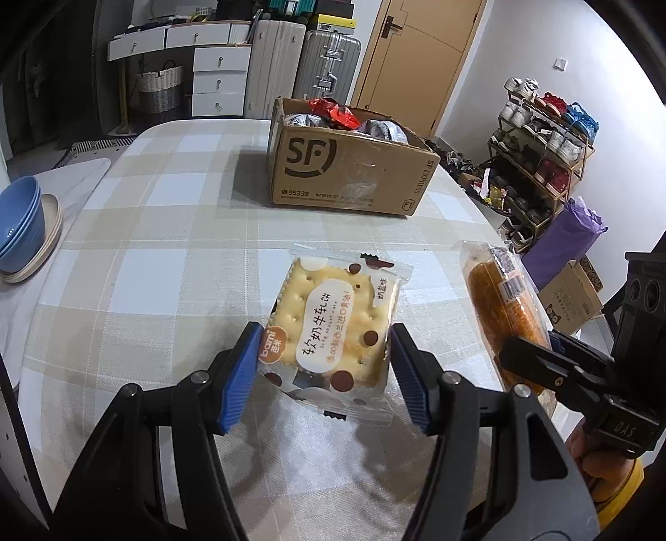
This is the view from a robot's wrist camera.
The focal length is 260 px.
**Question:** how far away is the red wrapper from the camera in this shot
[cm] Roughly is fine. Reply in plain English.
**Answer:** Somewhere near 30cm.

**Question:** Which lies at the greater depth: the square cracker packet at x=322, y=348 or the brown cardboard box at x=315, y=166? Reply in plain English.
**Answer:** The brown cardboard box is more distant.

**Question:** To pick up the square cracker packet at x=322, y=348, how wide is it across (cm)? Roughly is fine. Reply in plain English.
**Answer:** Probably around 5cm.

